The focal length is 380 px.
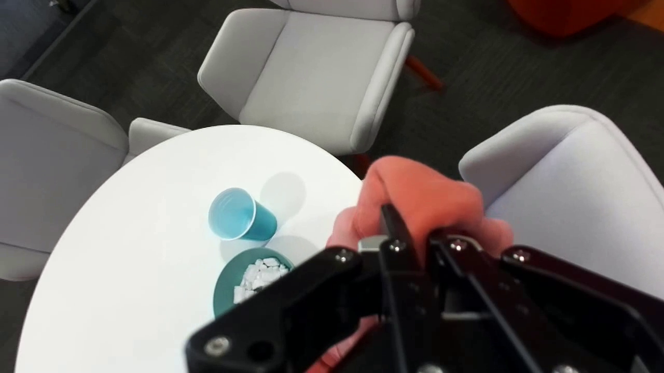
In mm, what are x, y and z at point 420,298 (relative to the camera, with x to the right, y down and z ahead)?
(21, 27, 94)

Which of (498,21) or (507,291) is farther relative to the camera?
(498,21)

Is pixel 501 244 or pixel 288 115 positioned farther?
pixel 288 115

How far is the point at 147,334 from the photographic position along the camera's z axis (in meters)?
0.79

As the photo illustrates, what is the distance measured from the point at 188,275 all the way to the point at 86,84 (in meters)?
2.26

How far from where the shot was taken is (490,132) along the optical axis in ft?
4.97

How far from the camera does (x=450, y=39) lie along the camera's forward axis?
66.83 inches

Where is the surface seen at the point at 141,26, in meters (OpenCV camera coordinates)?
(-1.256, -1.053, 2.470)

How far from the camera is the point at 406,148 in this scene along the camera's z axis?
159.9cm

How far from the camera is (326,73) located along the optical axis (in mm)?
1216

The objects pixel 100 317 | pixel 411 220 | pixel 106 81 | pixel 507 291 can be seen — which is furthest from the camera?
pixel 106 81

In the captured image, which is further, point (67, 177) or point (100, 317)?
point (67, 177)

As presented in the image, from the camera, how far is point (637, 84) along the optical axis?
55.48 inches

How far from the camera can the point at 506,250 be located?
0.406 ft

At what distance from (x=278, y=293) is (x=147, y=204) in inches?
35.42

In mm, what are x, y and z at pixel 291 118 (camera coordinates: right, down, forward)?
(-139, -222, 1219)

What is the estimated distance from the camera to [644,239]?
489 millimetres

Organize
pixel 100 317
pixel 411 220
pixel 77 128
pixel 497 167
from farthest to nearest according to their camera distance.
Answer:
pixel 77 128, pixel 100 317, pixel 497 167, pixel 411 220

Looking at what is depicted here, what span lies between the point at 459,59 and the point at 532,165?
1.13 metres

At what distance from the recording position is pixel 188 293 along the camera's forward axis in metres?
0.79

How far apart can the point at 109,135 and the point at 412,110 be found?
116.5 cm

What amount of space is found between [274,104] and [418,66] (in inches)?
21.06

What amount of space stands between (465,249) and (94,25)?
10.585 feet
